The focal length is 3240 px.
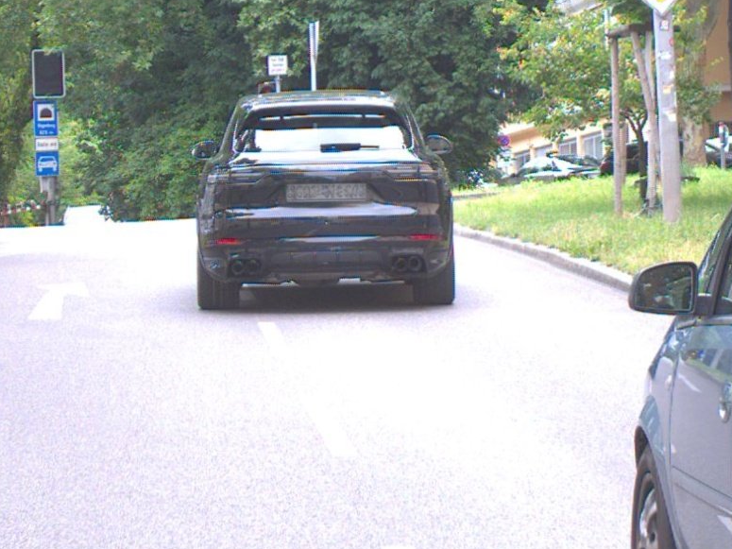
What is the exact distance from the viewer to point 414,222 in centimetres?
2370

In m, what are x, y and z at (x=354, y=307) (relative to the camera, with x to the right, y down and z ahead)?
(-0.09, 0.26, 25.45)

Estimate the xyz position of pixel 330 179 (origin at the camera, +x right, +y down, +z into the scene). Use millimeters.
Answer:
(-263, -694, 23673)

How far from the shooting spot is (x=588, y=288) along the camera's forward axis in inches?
1077

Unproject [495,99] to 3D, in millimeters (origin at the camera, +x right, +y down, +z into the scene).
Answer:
(2760, -3687, 68953)

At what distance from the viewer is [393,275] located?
77.9 feet

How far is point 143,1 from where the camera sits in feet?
245

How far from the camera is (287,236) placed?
23.7m

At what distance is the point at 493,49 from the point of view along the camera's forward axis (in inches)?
2693

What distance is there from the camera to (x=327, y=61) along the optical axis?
6979cm

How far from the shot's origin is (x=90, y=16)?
234ft

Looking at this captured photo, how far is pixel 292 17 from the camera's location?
229ft
